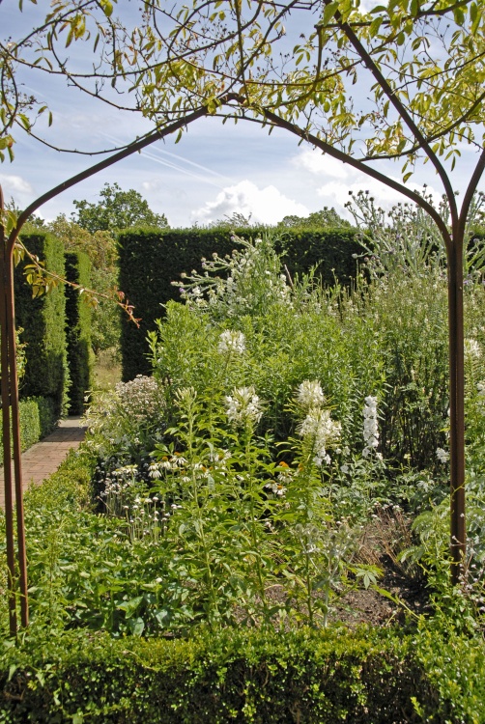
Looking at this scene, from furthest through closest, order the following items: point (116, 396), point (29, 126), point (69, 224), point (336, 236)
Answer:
point (69, 224) → point (336, 236) → point (116, 396) → point (29, 126)

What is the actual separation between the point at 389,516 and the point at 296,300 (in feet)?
9.99

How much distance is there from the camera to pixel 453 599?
8.25ft

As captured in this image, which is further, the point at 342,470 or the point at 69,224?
the point at 69,224

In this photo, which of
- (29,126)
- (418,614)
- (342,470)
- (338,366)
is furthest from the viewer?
(338,366)

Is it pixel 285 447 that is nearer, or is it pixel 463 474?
pixel 463 474

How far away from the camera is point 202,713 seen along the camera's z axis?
2.09 metres

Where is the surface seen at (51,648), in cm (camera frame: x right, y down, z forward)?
(-66, 99, 217)

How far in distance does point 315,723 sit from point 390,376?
10.6 ft

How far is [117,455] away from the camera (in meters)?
5.49

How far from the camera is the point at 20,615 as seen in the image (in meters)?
2.39

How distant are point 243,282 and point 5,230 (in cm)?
446

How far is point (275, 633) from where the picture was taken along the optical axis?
2242mm

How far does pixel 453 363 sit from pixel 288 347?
2.54m

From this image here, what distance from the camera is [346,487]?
3848 mm

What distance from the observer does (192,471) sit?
2.70 metres

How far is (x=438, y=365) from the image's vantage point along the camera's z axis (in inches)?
188

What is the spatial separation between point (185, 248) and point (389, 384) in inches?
229

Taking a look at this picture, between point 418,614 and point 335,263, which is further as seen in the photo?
point 335,263

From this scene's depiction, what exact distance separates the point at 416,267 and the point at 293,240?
3.79m

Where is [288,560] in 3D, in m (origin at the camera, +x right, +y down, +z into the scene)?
(0.20, 0.87, 2.77)

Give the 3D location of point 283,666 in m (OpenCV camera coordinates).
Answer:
(0.14, 1.01, 2.09)

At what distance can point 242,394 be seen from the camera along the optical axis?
2574 mm
